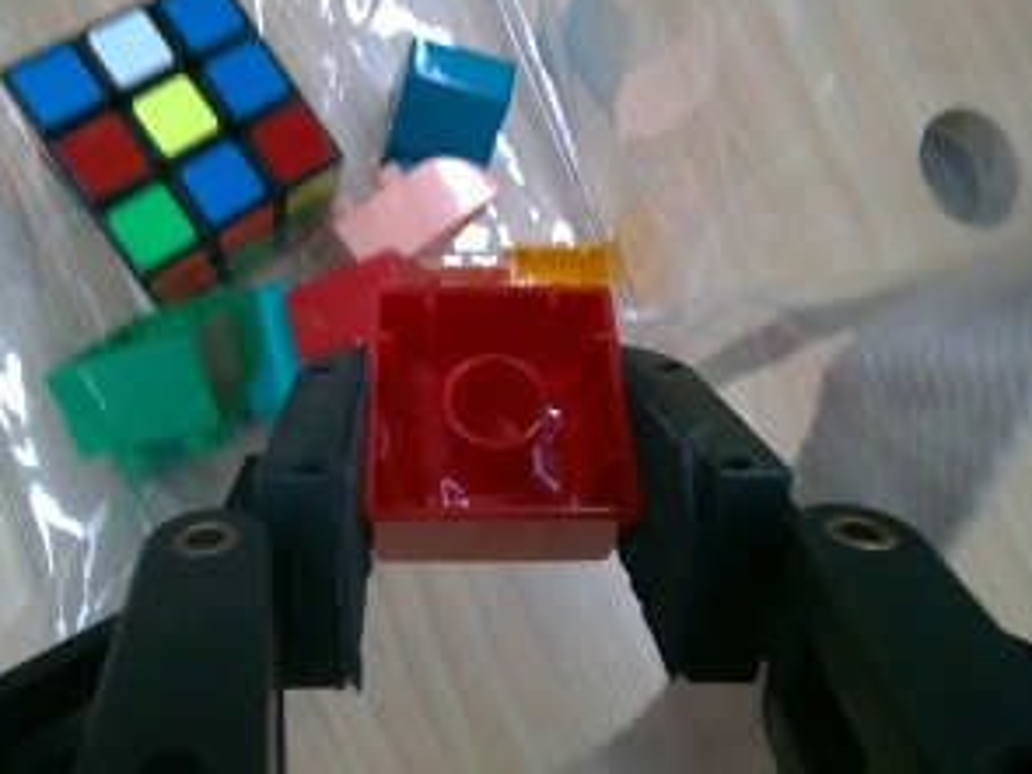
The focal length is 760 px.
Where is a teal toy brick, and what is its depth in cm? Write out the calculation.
Pixel: (456, 92)
Opposite edges: (397, 99), (502, 123)
Apparent span = √((502 - 397)² + (123 - 99)²) = 108 px
Real span ≈ 3.1 cm
Distance = focal length × real span / apparent span = 760 × 3.1 / 108 = 21.8 cm
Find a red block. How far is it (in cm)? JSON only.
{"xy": [502, 467], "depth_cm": 9.0}
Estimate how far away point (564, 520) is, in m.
0.083
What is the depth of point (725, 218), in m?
0.272
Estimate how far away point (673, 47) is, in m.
0.277
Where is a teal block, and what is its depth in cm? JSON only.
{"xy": [274, 327], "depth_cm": 19.2}
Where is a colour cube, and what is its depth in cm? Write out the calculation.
Pixel: (194, 152)
Opposite edges: (85, 200), (279, 67)
Apparent span = √((279 - 85)² + (200 - 67)²) = 235 px
Real span ≈ 5.3 cm
Distance = focal length × real span / apparent span = 760 × 5.3 / 235 = 17.1 cm
